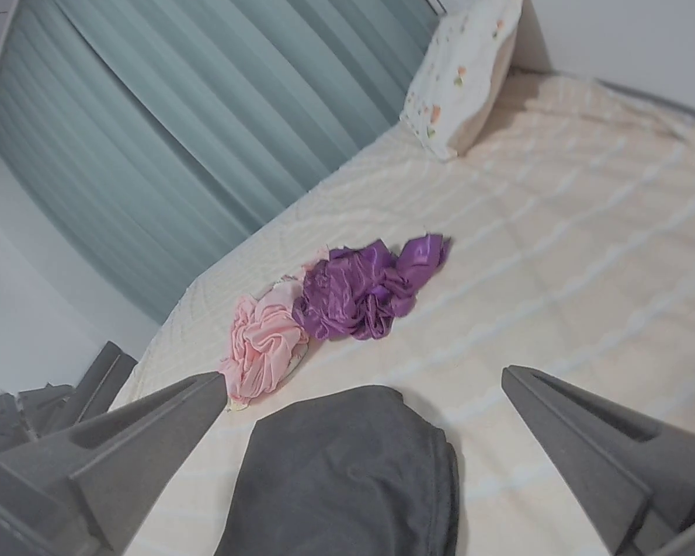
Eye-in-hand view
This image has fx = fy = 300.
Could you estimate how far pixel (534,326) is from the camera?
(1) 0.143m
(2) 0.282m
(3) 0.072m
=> 2
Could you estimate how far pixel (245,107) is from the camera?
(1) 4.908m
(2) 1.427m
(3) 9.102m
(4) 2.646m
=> 2
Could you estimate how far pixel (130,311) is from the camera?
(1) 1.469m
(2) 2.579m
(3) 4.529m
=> 2
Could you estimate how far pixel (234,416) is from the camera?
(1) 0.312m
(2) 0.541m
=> 2
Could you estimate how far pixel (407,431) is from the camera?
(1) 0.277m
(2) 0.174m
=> 1
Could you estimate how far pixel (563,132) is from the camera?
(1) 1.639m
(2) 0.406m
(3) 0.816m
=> 2
